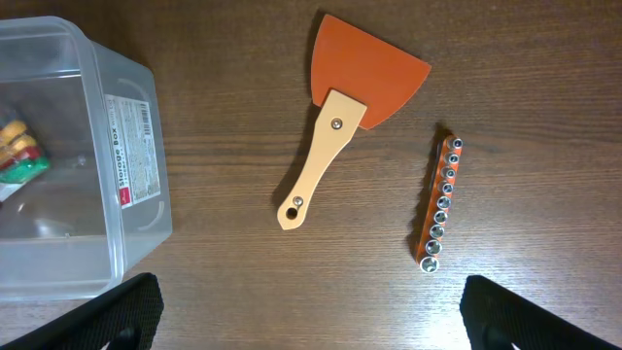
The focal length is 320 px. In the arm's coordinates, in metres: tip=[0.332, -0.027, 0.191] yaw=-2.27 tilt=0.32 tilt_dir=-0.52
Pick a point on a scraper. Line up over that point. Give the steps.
Scraper: at (367, 77)
Where the gripper would land: (322, 187)
Error right in the image ≈ 0.038 m
Error up in the image ≈ 0.097 m
Image right, in the arm's axes = (cos(yaw), sin(yaw)) = (cos(-2.27), sin(-2.27)) = (-0.644, -0.765)
Image up, in the arm's axes = (-sin(yaw), cos(yaw)) = (0.765, -0.644)
Move = error right × image right + error up × image up = 0.038 × (-0.644, -0.765) + 0.097 × (0.765, -0.644) = (0.050, -0.092) m
Target = tip + move = (0.332, -0.027) + (0.050, -0.092) = (0.382, -0.119) m
Distance to move = √(0.050² + (-0.092)²) = 0.105 m
Lined up before the move (within 0.02 m)? 0.105 ≥ 0.02, so no
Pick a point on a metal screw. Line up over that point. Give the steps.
Metal screw: at (337, 122)
Where the gripper would land: (322, 187)
Error right in the image ≈ 0.014 m
Error up in the image ≈ 0.058 m
Image right, in the arm's axes = (cos(yaw), sin(yaw)) = (cos(-2.27), sin(-2.27)) = (-0.644, -0.765)
Image up, in the arm's axes = (-sin(yaw), cos(yaw)) = (0.765, -0.644)
Move = error right × image right + error up × image up = 0.014 × (-0.644, -0.765) + 0.058 × (0.765, -0.644) = (0.035, -0.048) m
Target = tip + move = (0.332, -0.027) + (0.035, -0.048) = (0.367, -0.075) m
Distance to move = √(0.035² + (-0.048)²) = 0.059 m
Lined up before the move (within 0.02 m)? 0.059 ≥ 0.02, so no
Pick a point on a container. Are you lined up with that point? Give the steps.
Container: at (85, 219)
Where the gripper would land: (322, 187)
Error right in the image ≈ -0.241 m
Error up in the image ≈ -0.035 m
Image right, in the arm's axes = (cos(yaw), sin(yaw)) = (cos(-2.27), sin(-2.27)) = (-0.644, -0.765)
Image up, in the arm's axes = (-sin(yaw), cos(yaw)) = (0.765, -0.644)
Move = error right × image right + error up × image up = -0.241 × (-0.644, -0.765) + (-0.035) × (0.765, -0.644) = (0.128, 0.207) m
Target = tip + move = (0.332, -0.027) + (0.128, 0.207) = (0.460, 0.180) m
Distance to move = √(0.128² + 0.207²) = 0.243 m
Lined up (within 0.02 m)? 0.243 ≥ 0.02, so no
